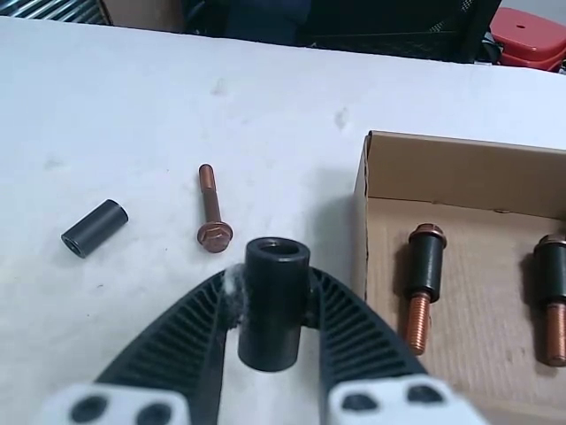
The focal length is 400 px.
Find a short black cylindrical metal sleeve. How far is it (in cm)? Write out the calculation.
Position in the image: (276, 270)
Edges: (269, 371), (280, 238)
Apparent size = sqrt((280 - 269)^2 + (371 - 238)^2) = 133 px
Real size: about 4.1 cm
Depth = focal length * real size / apparent size = 400 * 4.1 / 133 = 12.3 cm
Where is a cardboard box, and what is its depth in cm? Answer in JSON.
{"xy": [496, 197], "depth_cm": 25.0}
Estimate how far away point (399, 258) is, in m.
0.230
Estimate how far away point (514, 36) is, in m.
0.993
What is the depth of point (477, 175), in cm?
23.9
